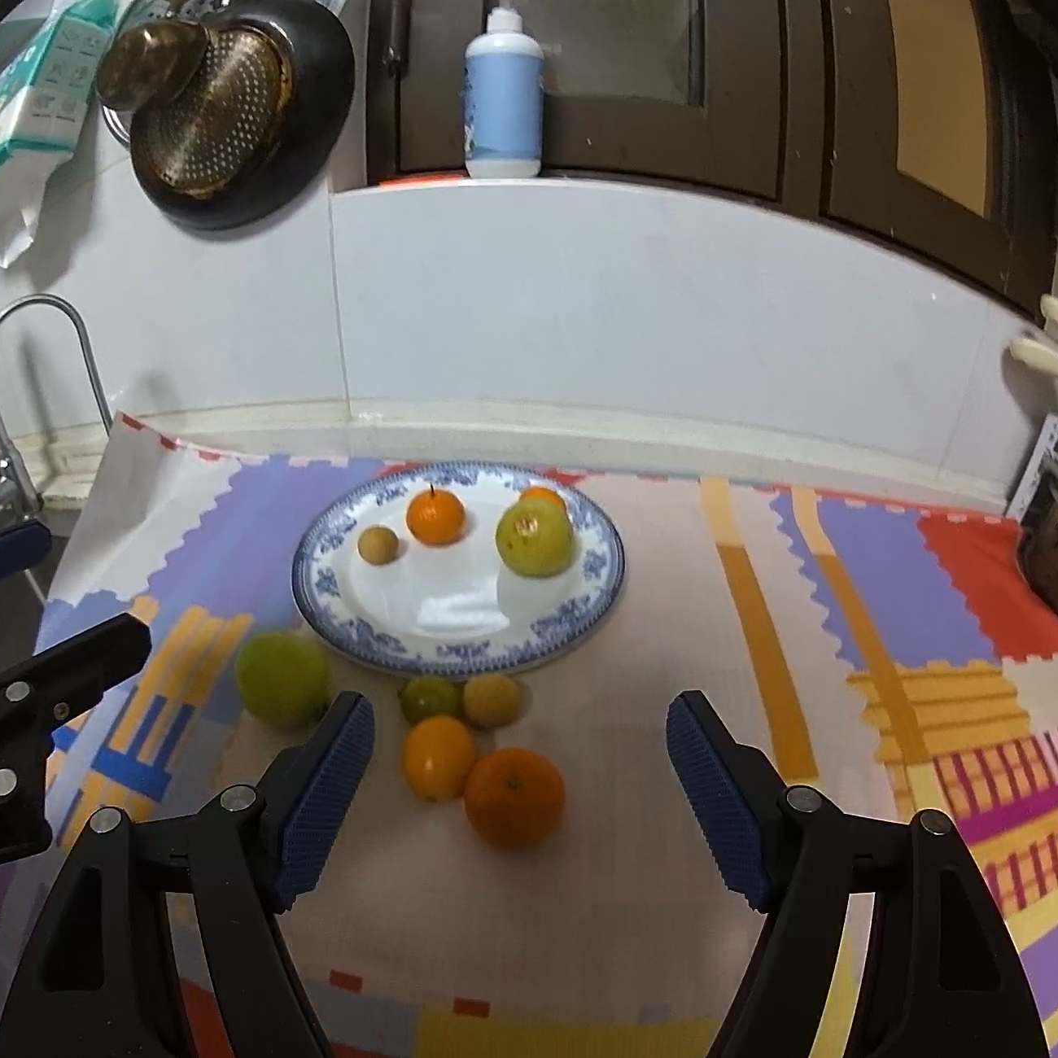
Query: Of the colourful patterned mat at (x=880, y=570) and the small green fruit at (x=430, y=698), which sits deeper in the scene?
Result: the colourful patterned mat
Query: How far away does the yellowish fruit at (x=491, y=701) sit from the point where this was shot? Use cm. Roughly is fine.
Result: around 23 centimeters
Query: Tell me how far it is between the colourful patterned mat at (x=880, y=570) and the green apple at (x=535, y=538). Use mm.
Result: around 295 millimeters
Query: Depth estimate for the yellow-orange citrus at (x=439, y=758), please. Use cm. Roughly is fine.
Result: around 20 centimeters
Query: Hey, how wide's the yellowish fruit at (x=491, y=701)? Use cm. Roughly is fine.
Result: around 3 centimeters
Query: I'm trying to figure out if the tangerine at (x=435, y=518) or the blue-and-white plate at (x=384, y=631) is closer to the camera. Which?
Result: the blue-and-white plate
